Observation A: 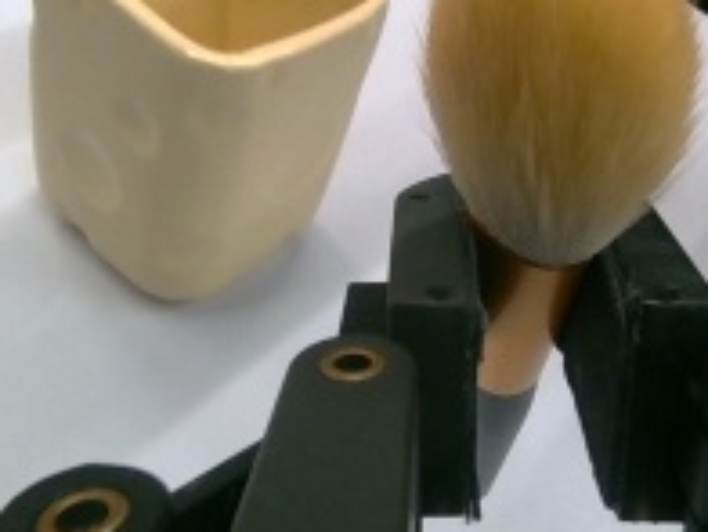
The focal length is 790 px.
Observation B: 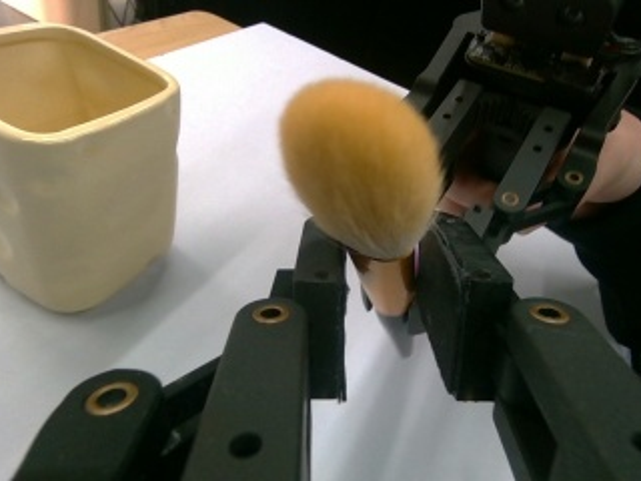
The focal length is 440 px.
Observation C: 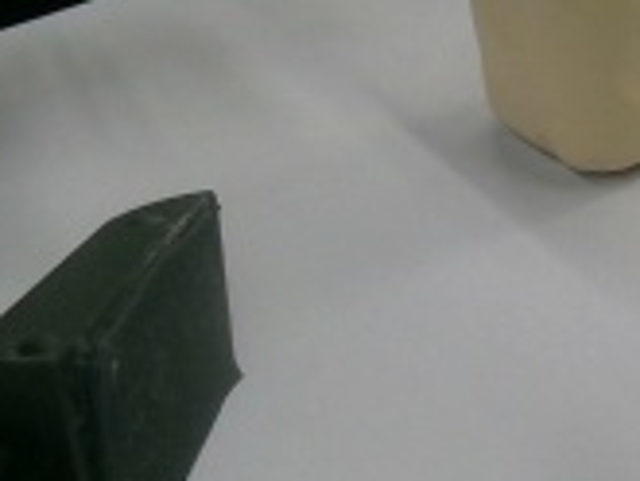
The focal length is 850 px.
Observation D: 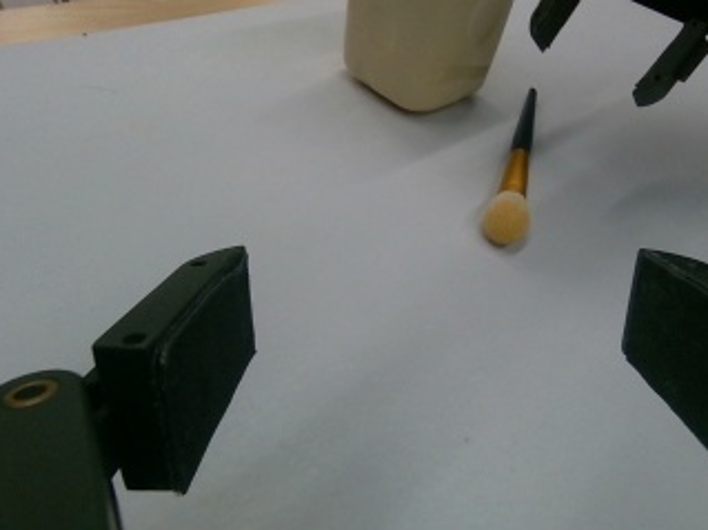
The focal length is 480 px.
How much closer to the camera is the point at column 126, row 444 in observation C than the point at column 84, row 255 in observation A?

20.5 centimeters

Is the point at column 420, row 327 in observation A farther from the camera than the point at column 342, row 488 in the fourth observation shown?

no

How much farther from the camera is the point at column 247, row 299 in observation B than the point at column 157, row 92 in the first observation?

5.3 centimeters

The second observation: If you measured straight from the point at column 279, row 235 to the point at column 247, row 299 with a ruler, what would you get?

6.3 centimeters

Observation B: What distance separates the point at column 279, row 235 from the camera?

31.1 centimeters

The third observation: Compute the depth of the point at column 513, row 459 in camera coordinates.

21.5 centimeters

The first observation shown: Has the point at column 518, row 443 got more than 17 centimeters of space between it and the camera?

yes

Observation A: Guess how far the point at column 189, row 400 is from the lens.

26.2 centimeters

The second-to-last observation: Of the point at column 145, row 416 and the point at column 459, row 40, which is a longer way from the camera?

the point at column 459, row 40

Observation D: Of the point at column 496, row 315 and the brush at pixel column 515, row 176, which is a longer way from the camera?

the brush at pixel column 515, row 176

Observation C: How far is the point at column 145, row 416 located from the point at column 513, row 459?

15.2 centimeters

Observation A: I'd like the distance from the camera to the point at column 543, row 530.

26.3 centimeters

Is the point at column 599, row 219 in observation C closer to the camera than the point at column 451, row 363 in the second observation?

no

